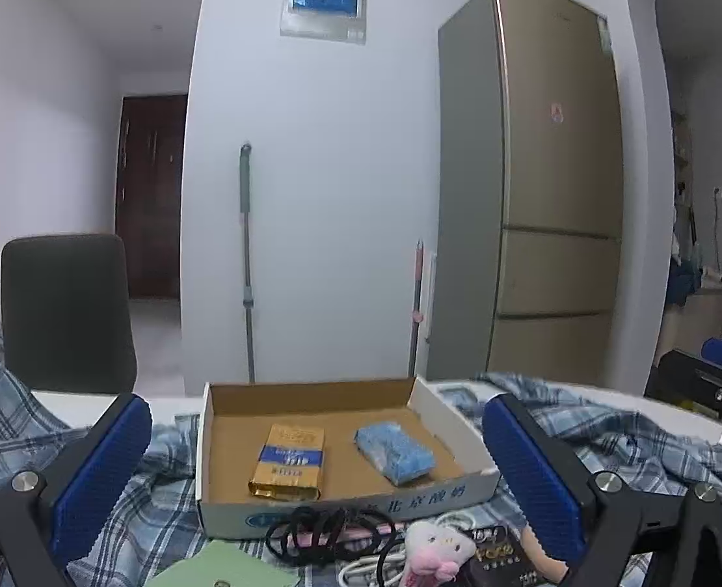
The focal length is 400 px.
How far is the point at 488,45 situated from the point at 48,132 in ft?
9.051

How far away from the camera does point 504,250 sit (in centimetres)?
106.8

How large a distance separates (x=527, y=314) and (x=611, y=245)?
42.0cm

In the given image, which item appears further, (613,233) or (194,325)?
(194,325)

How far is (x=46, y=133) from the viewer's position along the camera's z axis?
6.410 feet

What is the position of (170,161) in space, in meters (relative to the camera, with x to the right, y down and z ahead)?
(-1.883, -1.321, 3.520)

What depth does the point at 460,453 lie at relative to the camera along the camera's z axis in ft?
1.184

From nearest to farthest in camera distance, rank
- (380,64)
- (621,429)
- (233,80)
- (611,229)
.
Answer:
(621,429) < (611,229) < (233,80) < (380,64)

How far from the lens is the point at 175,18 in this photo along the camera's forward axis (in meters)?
2.273

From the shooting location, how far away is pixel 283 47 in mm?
1262

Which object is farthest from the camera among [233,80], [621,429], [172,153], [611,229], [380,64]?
[172,153]

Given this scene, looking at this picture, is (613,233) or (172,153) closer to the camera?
(613,233)

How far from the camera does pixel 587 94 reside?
3.389 ft

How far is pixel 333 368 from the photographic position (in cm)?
153.6

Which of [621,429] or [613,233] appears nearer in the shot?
[621,429]

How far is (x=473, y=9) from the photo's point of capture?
1.060m

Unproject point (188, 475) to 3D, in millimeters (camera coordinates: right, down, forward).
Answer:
(-147, 162, 301)

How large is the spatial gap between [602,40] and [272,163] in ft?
4.314

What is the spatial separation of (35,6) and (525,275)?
118.44 inches

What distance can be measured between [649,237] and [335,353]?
1372 mm

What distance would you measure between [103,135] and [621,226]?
3.991m

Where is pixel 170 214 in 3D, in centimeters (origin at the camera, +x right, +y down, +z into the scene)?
(-189.7, -78.9, 361.9)

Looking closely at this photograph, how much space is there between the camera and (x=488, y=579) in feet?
0.628
